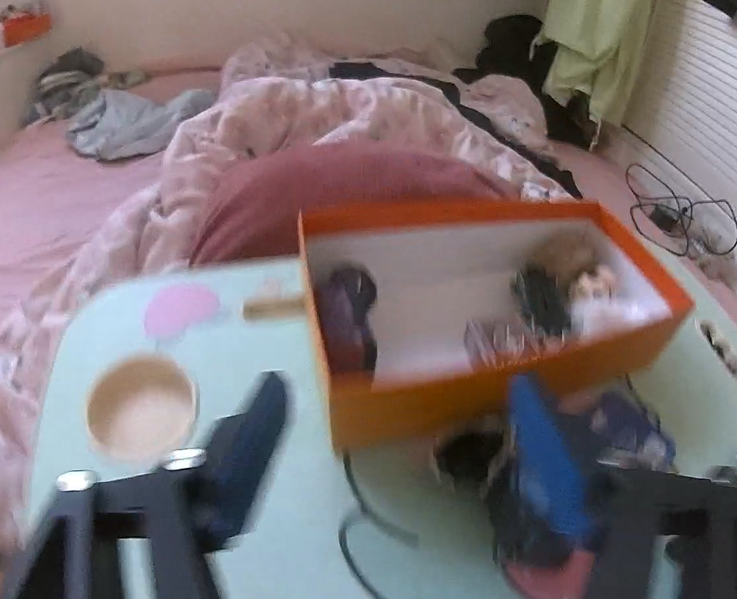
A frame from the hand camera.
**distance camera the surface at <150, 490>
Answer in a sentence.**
Looking through the camera, the surface at <150, 490> is about 6.6 cm away.

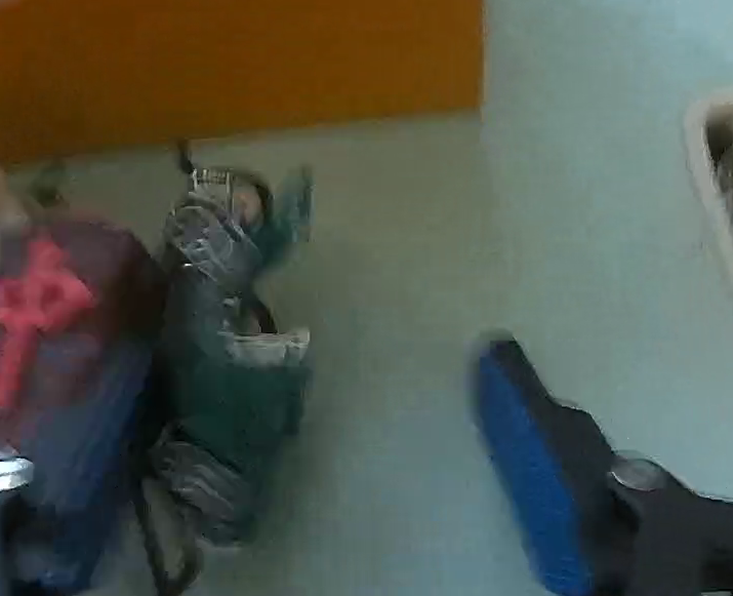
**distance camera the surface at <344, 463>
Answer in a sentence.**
Looking through the camera, the surface at <344, 463> is about 11.8 cm away.

